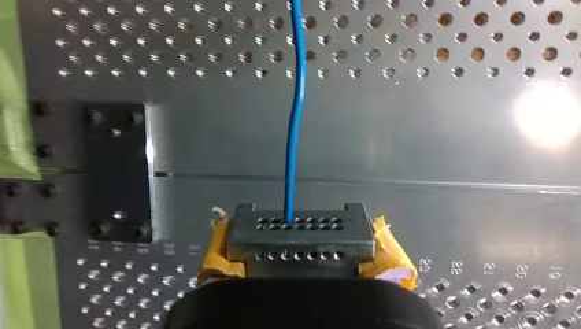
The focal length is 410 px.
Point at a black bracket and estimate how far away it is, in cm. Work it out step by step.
Location: (118, 166)
Opposite edges: (117, 104), (119, 239)
Size in the image = √((119 - 117)² + (239 - 104)²) = 135 px
True size ≈ 9.7 cm
Distance = focal length × true size / size in the image = 410 × 9.7 / 135 = 29.5 cm
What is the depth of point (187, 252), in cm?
29.9
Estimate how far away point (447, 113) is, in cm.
25.3
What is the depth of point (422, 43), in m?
0.248
